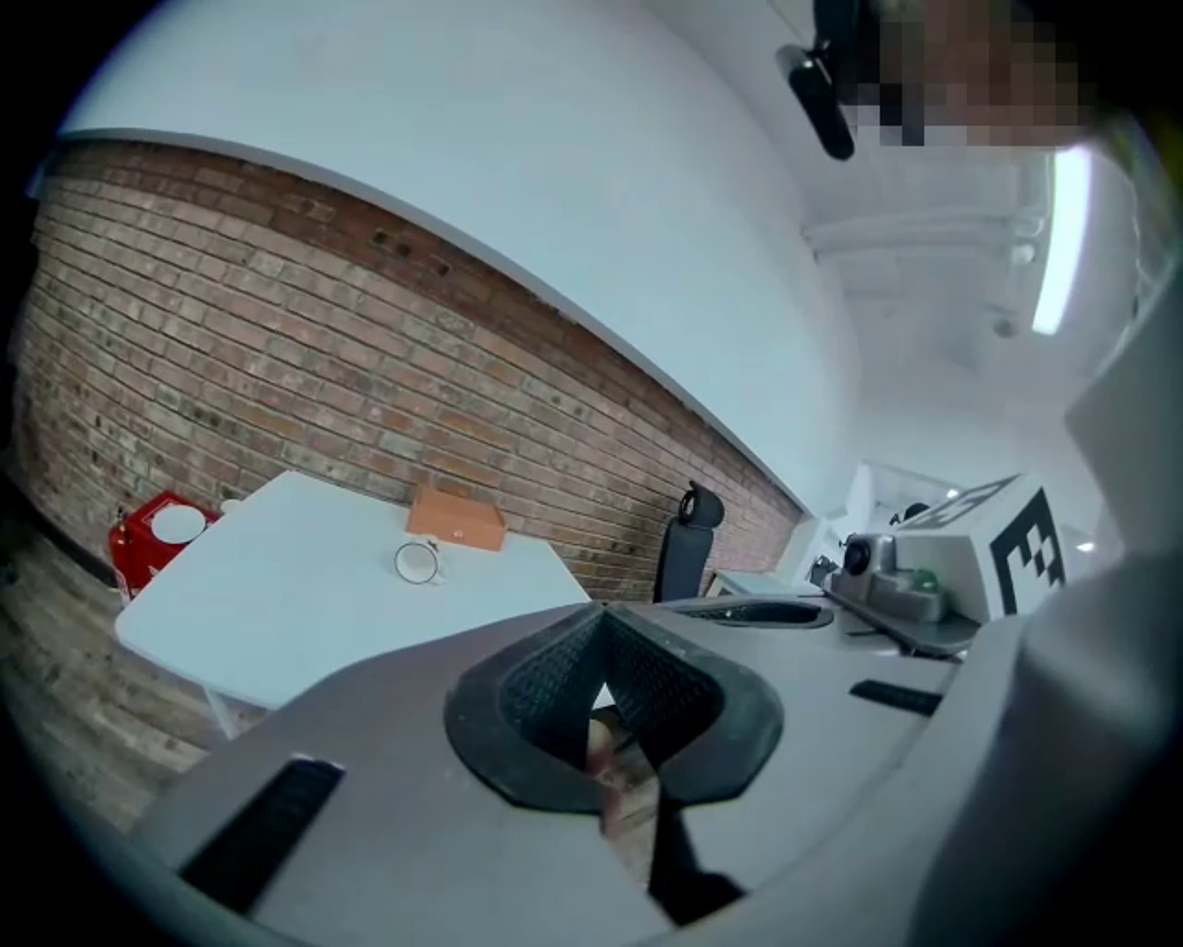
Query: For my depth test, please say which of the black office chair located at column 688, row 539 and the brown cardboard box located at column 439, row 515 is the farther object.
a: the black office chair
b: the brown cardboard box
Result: a
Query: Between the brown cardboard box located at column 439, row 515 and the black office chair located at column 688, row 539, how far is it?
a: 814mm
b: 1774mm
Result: a
